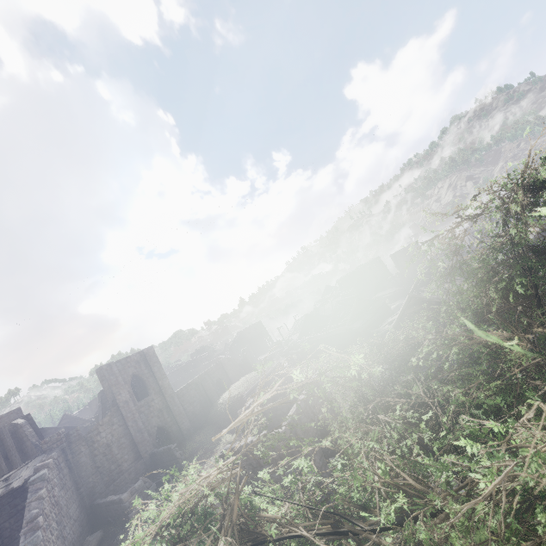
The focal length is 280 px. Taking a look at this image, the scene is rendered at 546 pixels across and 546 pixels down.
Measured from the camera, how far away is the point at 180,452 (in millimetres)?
24584

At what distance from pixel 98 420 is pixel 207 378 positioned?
16.3m

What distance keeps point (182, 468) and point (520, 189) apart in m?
28.6

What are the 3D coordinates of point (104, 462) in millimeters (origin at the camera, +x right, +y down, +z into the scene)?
(-14455, 16381, 23679)

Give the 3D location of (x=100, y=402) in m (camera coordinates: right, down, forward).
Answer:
(-21.64, 16.36, 34.57)

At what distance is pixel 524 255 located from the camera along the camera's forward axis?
9.95 ft

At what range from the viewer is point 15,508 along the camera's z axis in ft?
65.3

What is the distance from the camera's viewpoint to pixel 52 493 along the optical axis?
17820 millimetres

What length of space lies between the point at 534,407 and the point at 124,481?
31.8 meters

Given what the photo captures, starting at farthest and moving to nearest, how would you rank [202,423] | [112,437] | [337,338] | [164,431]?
1. [337,338]
2. [202,423]
3. [164,431]
4. [112,437]

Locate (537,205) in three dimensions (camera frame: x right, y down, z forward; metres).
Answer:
(3.06, -0.77, 3.18)

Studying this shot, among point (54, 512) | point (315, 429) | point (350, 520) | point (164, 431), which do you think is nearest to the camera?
point (350, 520)

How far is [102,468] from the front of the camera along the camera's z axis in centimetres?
2341

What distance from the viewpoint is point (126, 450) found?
25.3m

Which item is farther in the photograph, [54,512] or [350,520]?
[54,512]

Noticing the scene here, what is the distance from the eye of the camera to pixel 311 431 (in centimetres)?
1378

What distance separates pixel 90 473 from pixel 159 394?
869cm

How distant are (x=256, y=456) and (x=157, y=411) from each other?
68.3 feet

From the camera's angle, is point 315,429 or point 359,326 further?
point 359,326

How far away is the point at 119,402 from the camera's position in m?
26.6

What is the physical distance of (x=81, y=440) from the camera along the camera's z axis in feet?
75.6

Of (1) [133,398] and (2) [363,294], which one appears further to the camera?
(2) [363,294]

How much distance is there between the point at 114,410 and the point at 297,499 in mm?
30614
